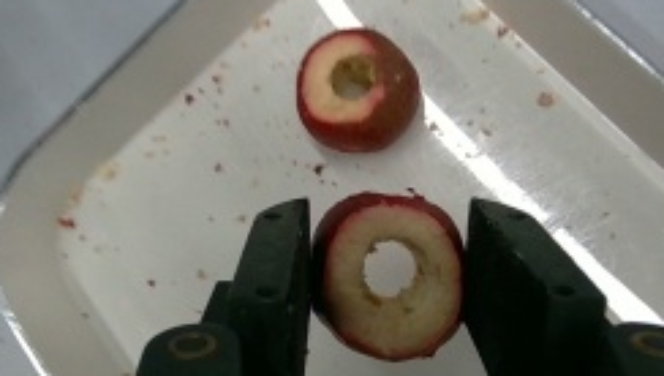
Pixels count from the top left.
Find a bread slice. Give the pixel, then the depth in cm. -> I can't see the bread slice here.
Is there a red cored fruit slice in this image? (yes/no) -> Yes
